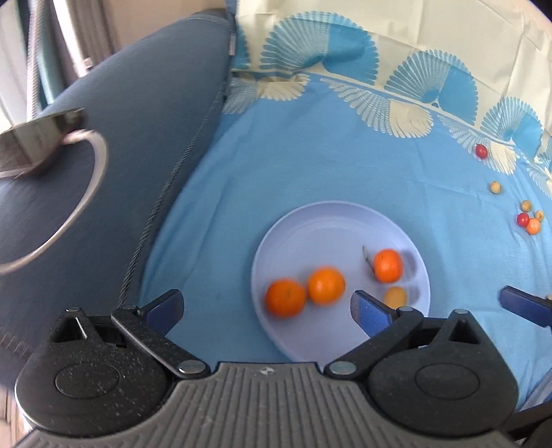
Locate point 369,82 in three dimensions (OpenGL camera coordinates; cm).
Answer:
(22.1, 32.7, -46.5)

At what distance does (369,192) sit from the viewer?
339mm

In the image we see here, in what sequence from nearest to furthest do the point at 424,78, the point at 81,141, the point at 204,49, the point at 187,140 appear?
the point at 81,141 < the point at 187,140 < the point at 204,49 < the point at 424,78

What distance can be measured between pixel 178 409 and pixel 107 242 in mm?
187

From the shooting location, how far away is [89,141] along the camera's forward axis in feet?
0.528

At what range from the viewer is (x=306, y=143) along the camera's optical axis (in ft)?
1.249

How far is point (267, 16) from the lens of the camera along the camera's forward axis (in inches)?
14.68

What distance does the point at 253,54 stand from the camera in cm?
43.2

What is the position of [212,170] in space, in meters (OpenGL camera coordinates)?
(-0.076, 0.081, -0.331)

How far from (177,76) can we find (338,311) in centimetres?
34.6

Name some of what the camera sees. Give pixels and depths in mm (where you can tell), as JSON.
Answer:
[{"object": "pale lilac plate", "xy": [310, 234], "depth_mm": 285}, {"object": "blue-grey cushion", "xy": [137, 137], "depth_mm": 220}, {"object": "white cable", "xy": [92, 179]}]

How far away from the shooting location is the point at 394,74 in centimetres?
43.7

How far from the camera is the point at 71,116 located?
0.501 feet

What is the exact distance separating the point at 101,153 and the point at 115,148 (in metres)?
0.060

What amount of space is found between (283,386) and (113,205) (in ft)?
0.669

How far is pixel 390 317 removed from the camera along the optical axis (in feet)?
0.306

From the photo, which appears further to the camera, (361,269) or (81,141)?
(361,269)

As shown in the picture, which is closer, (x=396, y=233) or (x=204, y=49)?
(x=396, y=233)
